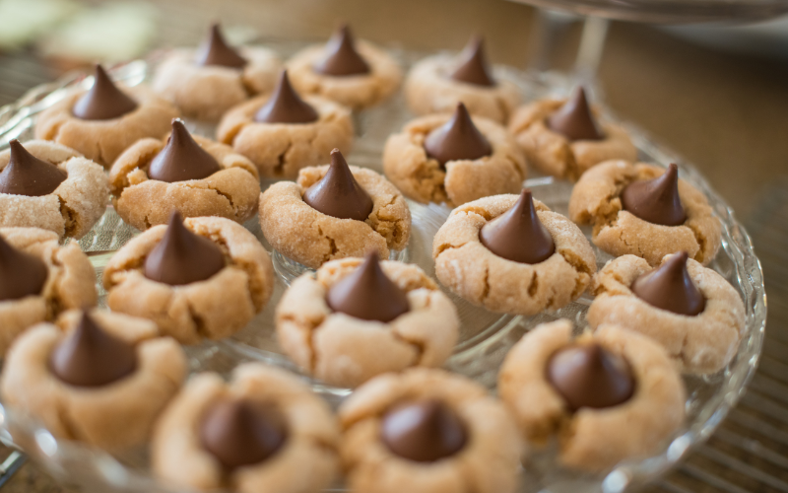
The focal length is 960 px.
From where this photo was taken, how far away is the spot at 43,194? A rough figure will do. 31 centimetres
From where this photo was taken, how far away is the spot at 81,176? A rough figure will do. 32 centimetres
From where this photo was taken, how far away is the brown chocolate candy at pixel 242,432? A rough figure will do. 23 centimetres
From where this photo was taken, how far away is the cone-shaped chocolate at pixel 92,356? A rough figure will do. 25 centimetres
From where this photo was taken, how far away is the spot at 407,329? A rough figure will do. 27 centimetres
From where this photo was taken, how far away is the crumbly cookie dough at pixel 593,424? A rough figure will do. 25 centimetres
